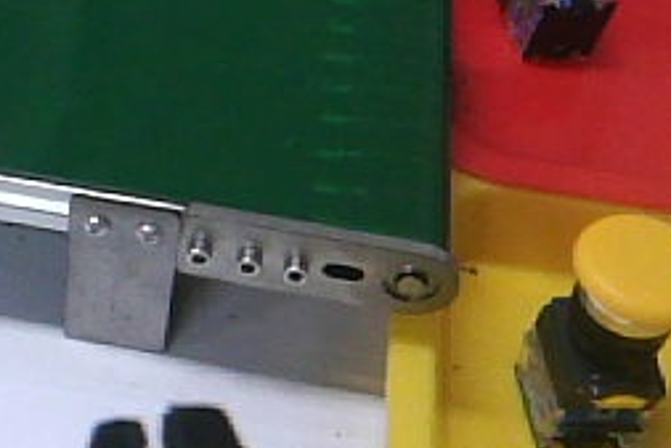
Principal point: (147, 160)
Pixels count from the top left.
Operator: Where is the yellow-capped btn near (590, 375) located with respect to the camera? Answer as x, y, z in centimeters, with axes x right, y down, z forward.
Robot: (12.8, 6.2, 37.9)
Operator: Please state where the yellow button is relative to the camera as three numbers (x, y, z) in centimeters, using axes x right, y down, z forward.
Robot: (13.5, 3.0, 35.8)
